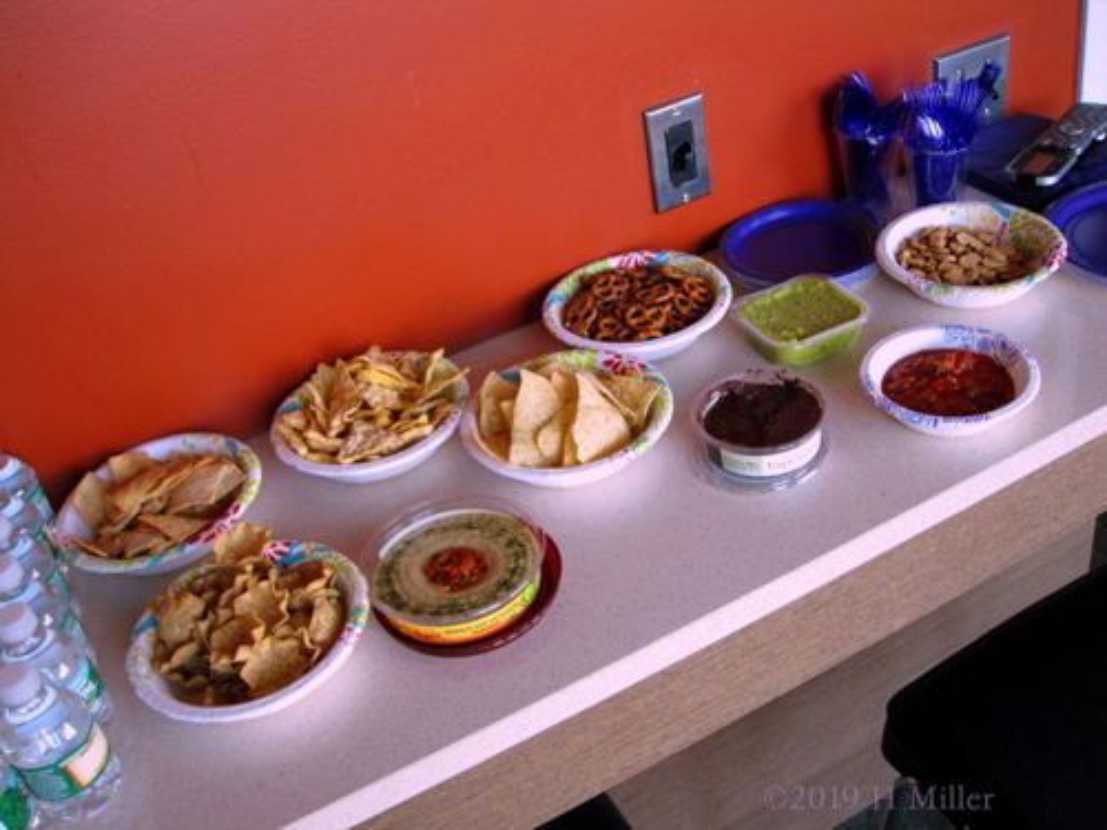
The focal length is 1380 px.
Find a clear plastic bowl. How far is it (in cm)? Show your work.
Location: (474, 603)
Endpoints: (366, 576), (543, 556)
Size in the image = sqrt((543 - 366)^2 + (576 - 556)^2) = 178 px
True size ≈ 13.1 cm
Distance = focal length * true size / size in the image = 1380 * 13.1 / 178 = 101.6 cm
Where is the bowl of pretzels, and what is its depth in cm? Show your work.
Location: (638, 304)
Endpoints: (543, 315), (733, 293)
Size in the image = sqrt((733 - 543)^2 + (315 - 293)^2) = 191 px
True size ≈ 17.5 cm
Distance = focal length * true size / size in the image = 1380 * 17.5 / 191 = 126.4 cm
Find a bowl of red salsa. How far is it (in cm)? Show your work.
Location: (950, 379)
Endpoints: (862, 377), (1039, 381)
Size in the image = sqrt((1039 - 862)^2 + (381 - 377)^2) = 177 px
True size ≈ 14.6 cm
Distance = focal length * true size / size in the image = 1380 * 14.6 / 177 = 113.8 cm
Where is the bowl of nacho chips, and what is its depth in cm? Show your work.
Location: (249, 629)
Endpoints: (133, 687), (359, 572)
Size in the image = sqrt((359 - 133)^2 + (687 - 572)^2) = 254 px
True size ≈ 18.5 cm
Distance = focal length * true size / size in the image = 1380 * 18.5 / 254 = 100.5 cm
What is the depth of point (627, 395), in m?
1.139
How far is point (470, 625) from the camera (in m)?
0.993
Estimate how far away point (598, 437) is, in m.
1.099
